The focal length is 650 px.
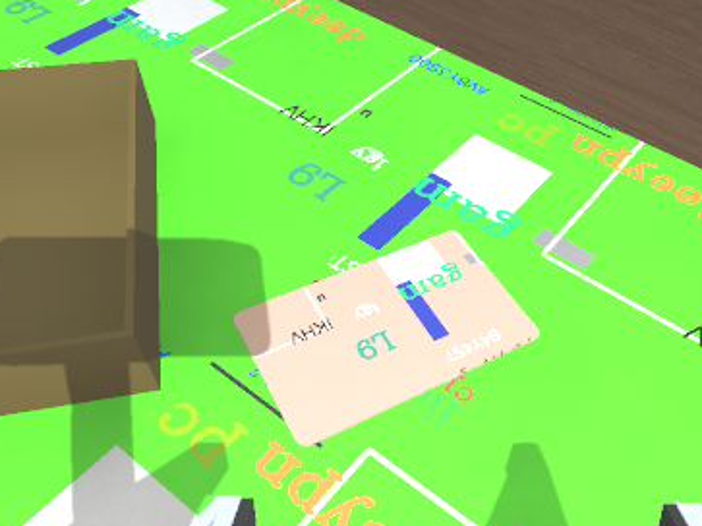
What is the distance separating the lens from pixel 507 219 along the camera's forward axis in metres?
0.24

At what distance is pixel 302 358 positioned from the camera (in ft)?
0.67

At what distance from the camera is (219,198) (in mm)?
253

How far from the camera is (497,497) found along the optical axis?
172 mm

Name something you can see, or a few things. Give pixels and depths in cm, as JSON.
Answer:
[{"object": "card", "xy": [380, 335], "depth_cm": 20.8}]

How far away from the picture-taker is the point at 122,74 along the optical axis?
0.26 m

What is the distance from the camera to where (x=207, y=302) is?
0.22 metres
